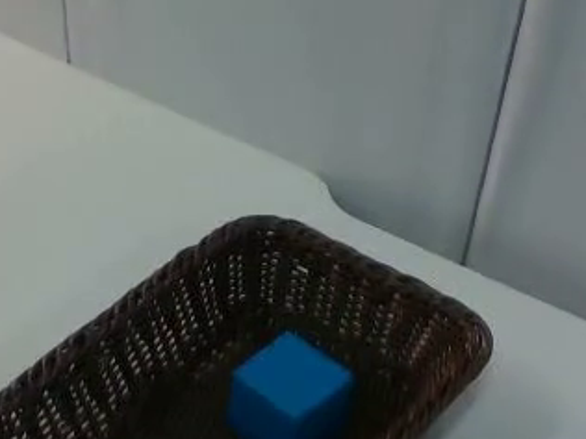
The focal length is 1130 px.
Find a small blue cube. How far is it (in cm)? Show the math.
Position in the image: (292, 393)
Opposite edges: (246, 363), (332, 436)
Size in pixels = sqrt((332 - 246)^2 + (436 - 363)^2) = 113 px
Physical size: about 6.8 cm
Depth = focal length * physical size / size in pixels = 1130 * 6.8 / 113 = 68.0 cm
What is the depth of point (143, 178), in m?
0.89
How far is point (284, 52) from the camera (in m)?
0.85
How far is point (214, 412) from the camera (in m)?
0.70
